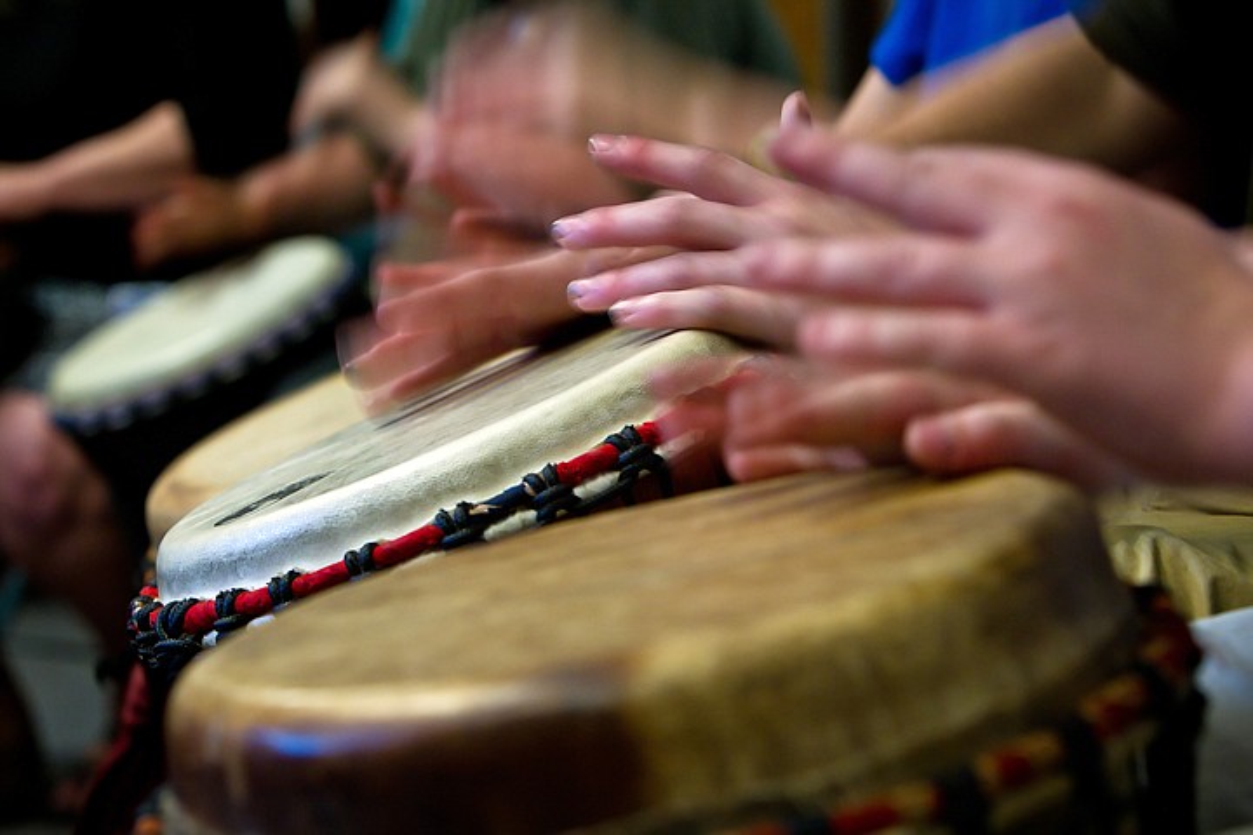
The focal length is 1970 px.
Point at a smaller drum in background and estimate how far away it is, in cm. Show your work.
Position in the image: (197, 359)
Edges: (79, 439), (347, 258)
Span in pixels = √((347 - 79)² + (439 - 258)²) = 323 px
True span ≈ 31.0 cm
Distance from the camera = focal length · true span / span in pixels = 1970 · 31.0 / 323 = 189.1 cm
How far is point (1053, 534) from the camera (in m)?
0.711
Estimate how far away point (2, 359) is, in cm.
235.1
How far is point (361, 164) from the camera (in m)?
2.437
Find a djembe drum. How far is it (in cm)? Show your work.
Position in the image: (425, 482)
Edges: (138, 602), (733, 352)
Span in pixels = √((733 - 138)² + (602 - 352)²) = 645 px
True span ≈ 29.0 cm
Distance from the camera = focal length · true span / span in pixels = 1970 · 29.0 / 645 = 88.6 cm
